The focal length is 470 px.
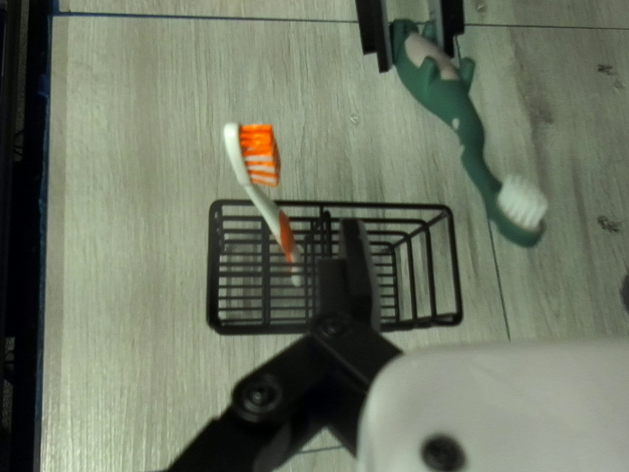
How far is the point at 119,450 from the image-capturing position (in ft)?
0.917

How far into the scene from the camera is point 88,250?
0.990 ft

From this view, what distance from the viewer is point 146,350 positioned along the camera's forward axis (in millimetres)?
294

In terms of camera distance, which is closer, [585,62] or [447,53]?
[447,53]

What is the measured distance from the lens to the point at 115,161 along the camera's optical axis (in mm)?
317

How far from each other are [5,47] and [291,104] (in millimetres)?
195

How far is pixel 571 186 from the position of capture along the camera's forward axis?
0.374m

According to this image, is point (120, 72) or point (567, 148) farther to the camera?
point (567, 148)

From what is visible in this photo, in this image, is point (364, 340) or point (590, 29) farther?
point (590, 29)

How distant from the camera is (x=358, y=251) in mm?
128

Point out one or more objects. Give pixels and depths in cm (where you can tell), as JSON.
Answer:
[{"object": "black wire holder", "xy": [213, 280]}, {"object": "green toothbrush", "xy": [471, 131]}, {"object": "orange-bristled toothbrush", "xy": [261, 201], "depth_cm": 20.0}]

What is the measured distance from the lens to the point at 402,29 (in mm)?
247

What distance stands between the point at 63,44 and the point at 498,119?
329 millimetres

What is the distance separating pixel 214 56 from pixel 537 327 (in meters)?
0.307

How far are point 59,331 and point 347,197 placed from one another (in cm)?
20.6

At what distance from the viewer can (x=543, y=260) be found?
0.355 meters

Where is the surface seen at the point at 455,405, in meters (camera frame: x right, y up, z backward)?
(0.022, -0.026, -0.074)

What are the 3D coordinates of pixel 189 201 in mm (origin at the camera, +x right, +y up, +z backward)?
(-85, 24, -320)
